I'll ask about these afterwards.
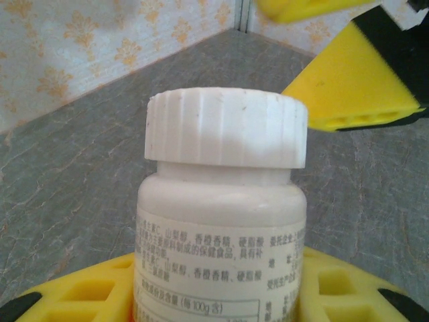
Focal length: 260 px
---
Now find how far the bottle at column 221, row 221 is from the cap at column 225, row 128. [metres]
0.018 meters
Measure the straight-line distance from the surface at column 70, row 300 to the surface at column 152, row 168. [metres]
0.296 meters
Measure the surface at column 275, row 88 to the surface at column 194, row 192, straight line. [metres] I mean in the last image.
0.479 meters
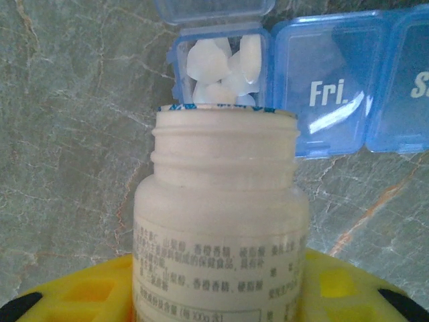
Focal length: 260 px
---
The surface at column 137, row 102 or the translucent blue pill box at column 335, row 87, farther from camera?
The surface at column 137, row 102
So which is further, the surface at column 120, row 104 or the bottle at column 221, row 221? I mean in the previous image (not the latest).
The surface at column 120, row 104
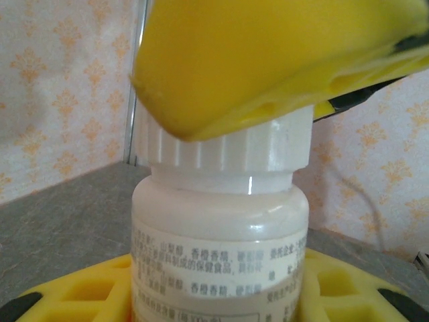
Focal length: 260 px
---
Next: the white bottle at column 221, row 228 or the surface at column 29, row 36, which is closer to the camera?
The white bottle at column 221, row 228
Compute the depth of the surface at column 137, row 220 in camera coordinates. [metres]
0.062 meters
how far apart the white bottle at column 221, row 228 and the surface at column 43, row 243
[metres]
0.412 meters
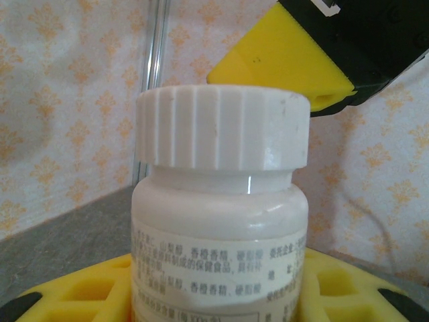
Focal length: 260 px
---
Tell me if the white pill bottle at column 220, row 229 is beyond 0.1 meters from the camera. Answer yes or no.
No
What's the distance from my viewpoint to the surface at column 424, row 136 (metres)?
0.517 meters
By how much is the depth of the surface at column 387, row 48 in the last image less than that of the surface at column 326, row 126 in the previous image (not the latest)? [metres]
0.454 meters
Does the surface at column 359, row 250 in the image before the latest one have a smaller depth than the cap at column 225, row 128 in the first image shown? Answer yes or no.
No
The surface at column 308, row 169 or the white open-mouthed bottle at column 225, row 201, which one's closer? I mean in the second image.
The white open-mouthed bottle at column 225, row 201
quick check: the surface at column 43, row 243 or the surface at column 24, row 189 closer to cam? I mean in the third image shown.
The surface at column 43, row 243
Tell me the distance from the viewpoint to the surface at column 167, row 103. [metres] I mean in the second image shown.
0.101 meters
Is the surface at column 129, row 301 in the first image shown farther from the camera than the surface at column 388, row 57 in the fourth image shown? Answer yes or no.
No
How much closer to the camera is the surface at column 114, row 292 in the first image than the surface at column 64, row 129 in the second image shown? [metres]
0.047 meters
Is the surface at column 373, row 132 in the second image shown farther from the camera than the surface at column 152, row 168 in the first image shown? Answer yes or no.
No
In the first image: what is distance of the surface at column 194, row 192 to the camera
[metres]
0.054 meters
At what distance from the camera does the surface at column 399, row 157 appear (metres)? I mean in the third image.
0.538 meters
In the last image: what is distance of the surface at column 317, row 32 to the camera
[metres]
0.124 meters
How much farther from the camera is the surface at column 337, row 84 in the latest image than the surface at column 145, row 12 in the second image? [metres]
0.030 meters
